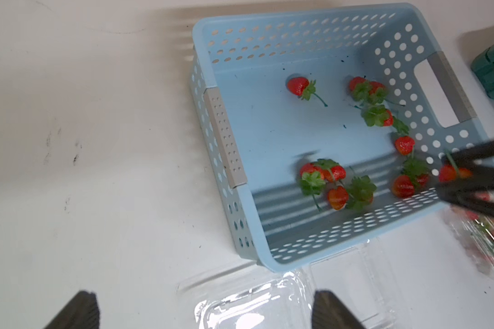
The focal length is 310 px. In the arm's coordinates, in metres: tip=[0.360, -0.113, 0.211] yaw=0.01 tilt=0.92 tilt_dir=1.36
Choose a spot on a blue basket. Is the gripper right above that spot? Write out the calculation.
Blue basket: at (290, 19)
Where the gripper would land: (143, 287)
Gap right in the image ≈ 0.122 m
Gap up in the image ≈ 0.238 m
Image right, in the arm's axes = (cos(yaw), sin(yaw)) = (cos(0.01), sin(0.01)) = (1.000, 0.010)
Image up, in the arm's axes = (-sin(yaw), cos(yaw)) = (-0.010, 1.000)
Move = gap right * image right + gap up * image up = 0.122 * (1.000, 0.010) + 0.238 * (-0.010, 1.000) = (0.120, 0.239) m
Goal = tip + move = (0.360, -0.113) + (0.120, 0.239) = (0.480, 0.126) m
Distance to move = sqrt(0.120^2 + 0.239^2) = 0.267 m
Lined up (within 0.02 m)? 0.267 >= 0.02, so no
